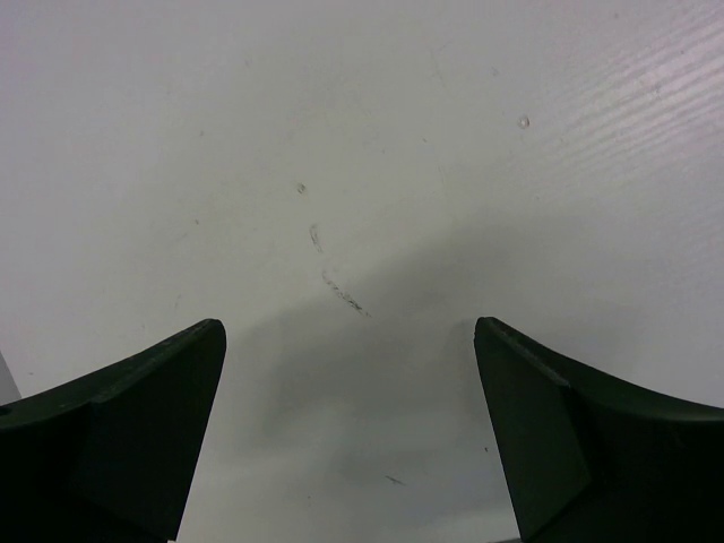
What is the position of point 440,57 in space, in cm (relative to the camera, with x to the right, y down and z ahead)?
(2.9, -7.8, 16.0)

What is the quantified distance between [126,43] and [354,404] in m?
0.21

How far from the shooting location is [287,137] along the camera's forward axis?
0.19 meters

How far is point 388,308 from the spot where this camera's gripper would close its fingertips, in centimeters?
3.4

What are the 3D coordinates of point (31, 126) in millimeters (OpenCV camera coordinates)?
(-194, -85, 259)

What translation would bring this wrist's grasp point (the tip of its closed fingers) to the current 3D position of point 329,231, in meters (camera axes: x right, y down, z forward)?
(-0.007, -0.033, 0.036)

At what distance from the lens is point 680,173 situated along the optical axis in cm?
13.5

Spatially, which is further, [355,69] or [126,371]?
[355,69]

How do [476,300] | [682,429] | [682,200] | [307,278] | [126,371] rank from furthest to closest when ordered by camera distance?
[307,278]
[476,300]
[682,200]
[126,371]
[682,429]

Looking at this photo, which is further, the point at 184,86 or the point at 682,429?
the point at 184,86

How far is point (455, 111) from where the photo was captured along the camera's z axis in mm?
160

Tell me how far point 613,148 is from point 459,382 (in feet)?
0.32

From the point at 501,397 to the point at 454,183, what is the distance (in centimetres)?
7.9

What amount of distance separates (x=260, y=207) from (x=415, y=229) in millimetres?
73

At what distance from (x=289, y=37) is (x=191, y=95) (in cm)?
5.7

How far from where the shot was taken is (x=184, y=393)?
0.12 meters

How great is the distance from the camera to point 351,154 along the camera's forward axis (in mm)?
178

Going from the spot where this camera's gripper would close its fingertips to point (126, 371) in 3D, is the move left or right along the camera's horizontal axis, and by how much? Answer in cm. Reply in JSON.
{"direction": "left", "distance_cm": 4.6}

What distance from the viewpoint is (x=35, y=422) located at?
0.07 m

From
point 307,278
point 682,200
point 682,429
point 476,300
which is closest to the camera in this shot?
point 682,429

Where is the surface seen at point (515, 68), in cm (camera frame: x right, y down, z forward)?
(5.3, -6.9, 15.0)

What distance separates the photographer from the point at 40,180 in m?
0.26

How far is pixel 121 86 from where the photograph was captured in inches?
8.87

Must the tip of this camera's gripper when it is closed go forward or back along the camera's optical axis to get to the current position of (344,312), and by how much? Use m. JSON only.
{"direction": "forward", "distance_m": 0.038}

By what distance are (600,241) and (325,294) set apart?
107mm

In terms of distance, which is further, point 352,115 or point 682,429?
point 352,115

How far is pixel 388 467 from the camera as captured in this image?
0.19 metres
